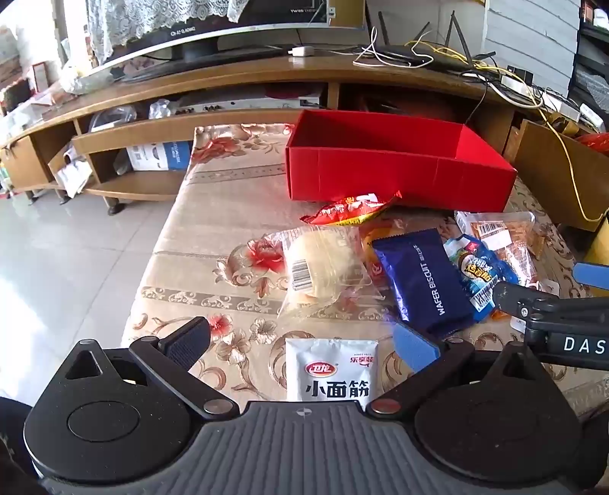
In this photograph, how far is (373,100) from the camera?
20.66 inches

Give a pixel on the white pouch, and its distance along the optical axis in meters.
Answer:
(330, 369), 0.199 meters

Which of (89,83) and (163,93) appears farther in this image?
(89,83)

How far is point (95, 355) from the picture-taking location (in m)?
0.07

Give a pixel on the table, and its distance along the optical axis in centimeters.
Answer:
[182, 243], 30.5 centimeters

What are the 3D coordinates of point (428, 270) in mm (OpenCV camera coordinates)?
(114, 12, 245)

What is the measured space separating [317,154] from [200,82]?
31.8cm

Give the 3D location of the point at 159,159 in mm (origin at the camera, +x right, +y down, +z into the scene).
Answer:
(-401, -270, 684)

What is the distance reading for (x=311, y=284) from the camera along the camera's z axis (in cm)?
22.1

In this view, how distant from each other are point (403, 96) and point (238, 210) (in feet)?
1.50

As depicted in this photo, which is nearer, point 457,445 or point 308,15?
point 457,445

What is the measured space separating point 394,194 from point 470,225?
102mm

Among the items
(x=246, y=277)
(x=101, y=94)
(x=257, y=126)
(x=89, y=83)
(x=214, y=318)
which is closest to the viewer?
(x=214, y=318)

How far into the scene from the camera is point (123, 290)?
1.963ft

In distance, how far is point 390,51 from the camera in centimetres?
51.8

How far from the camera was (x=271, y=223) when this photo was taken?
327mm

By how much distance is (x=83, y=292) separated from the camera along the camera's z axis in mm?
593

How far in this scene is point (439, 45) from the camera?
627 mm

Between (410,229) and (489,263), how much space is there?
0.10 meters
